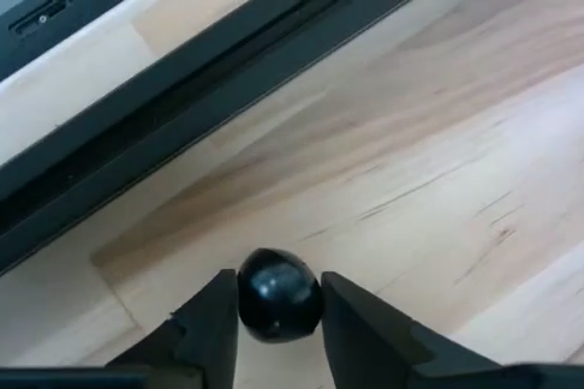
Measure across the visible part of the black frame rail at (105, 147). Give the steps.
Real span: about 2.4 cm
Endpoints: (82, 112), (131, 185)
Span in the image = sqrt((131 - 82)^2 + (185 - 112)^2) = 88 px
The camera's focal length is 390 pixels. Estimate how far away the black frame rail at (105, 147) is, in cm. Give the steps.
Distance = focal length * real span / span in the image = 390 * 2.4 / 88 = 10.6 cm
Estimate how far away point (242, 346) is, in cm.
12.3
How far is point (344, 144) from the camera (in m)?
0.121
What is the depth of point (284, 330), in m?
0.104
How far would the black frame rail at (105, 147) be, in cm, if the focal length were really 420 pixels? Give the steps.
Distance = focal length * real span / span in the image = 420 * 2.4 / 88 = 11.5 cm
